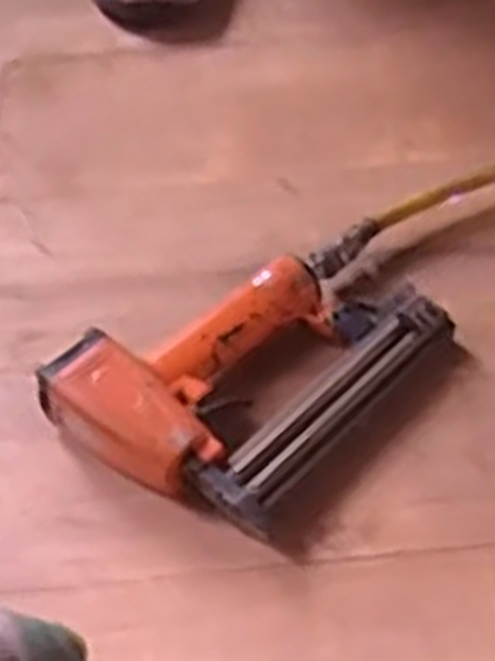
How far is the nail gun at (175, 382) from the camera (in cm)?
81.6
